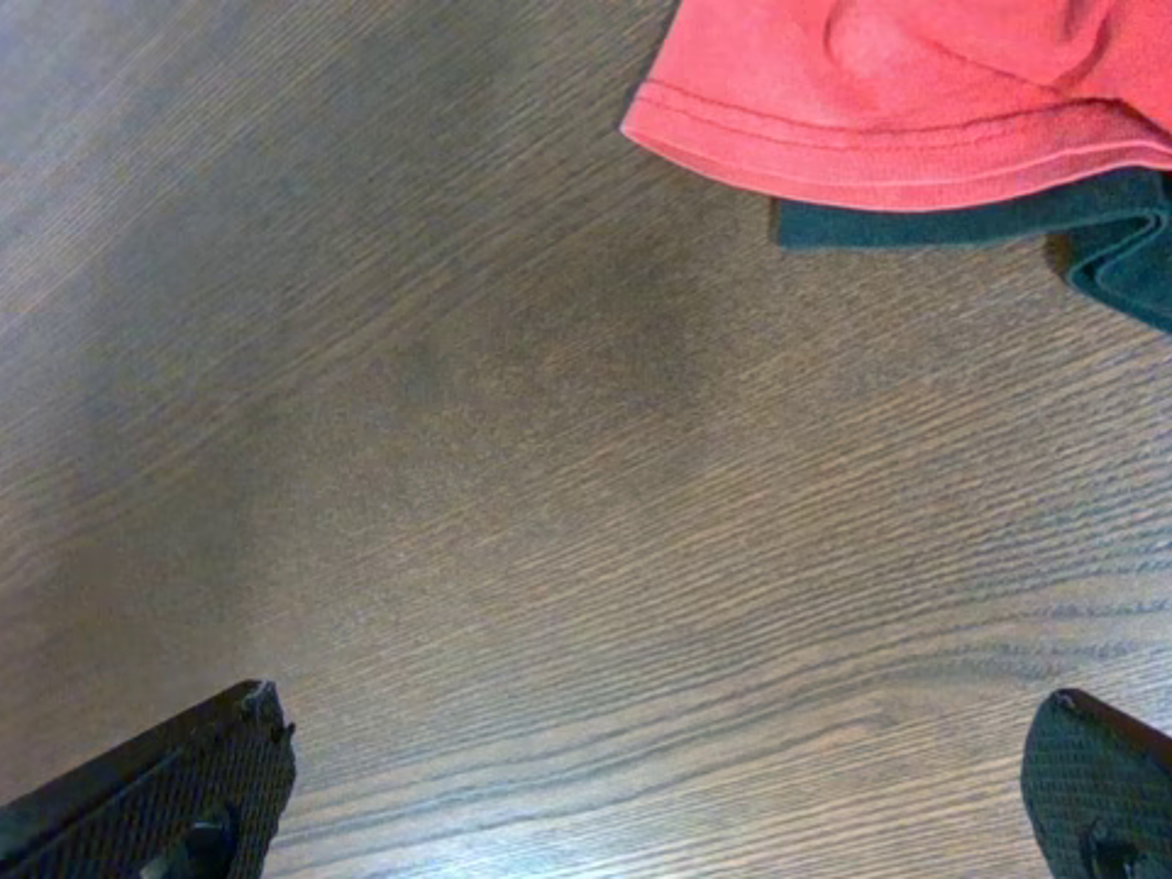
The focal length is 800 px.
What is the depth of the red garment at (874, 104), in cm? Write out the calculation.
True size ≈ 13.5 cm
Endpoints: (647, 82), (1165, 134)
Apparent size = √((1165 − 647)² + (134 − 82)²) = 521 px
Distance = focal length × true size / apparent size = 800 × 13.5 / 521 = 20.7 cm
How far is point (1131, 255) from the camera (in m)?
0.190
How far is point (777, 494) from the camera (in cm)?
23.1
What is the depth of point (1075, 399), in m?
0.201
